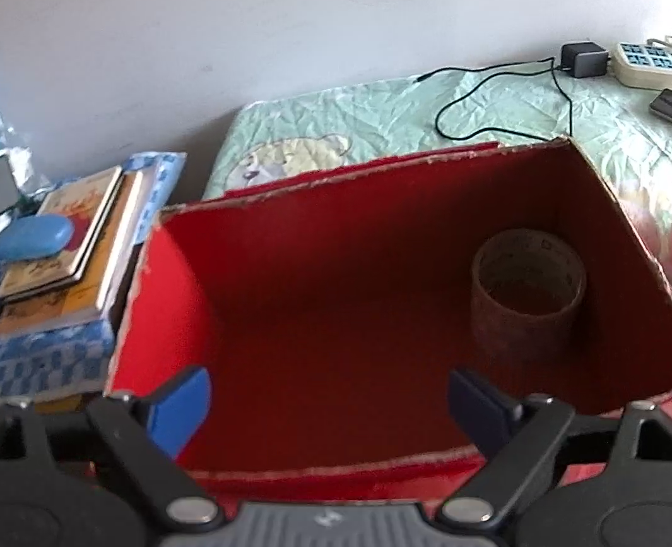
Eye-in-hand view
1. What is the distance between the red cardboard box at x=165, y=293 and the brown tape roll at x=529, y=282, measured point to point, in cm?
27.6 cm
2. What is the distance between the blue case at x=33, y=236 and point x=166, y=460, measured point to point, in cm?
55.0 cm
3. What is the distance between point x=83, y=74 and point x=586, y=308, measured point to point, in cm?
75.6 cm
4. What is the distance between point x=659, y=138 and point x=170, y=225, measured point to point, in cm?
54.3 cm
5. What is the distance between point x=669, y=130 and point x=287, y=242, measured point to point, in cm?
49.5 cm
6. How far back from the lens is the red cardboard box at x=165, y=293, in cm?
30.6 cm
